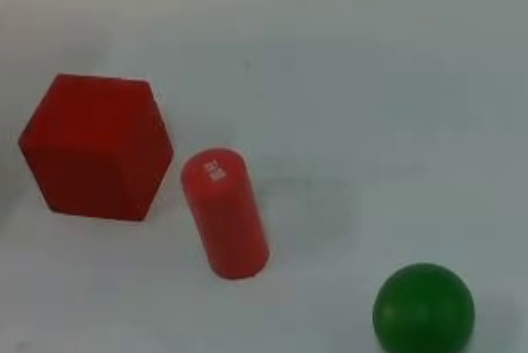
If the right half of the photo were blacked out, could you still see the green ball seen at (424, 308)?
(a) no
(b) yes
a
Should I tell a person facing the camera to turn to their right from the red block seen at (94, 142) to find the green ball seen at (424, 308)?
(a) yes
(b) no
b
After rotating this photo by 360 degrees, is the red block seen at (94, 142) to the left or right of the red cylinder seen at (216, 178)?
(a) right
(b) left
b
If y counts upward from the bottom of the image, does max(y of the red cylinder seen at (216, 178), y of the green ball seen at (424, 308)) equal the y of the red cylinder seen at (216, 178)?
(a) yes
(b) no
a
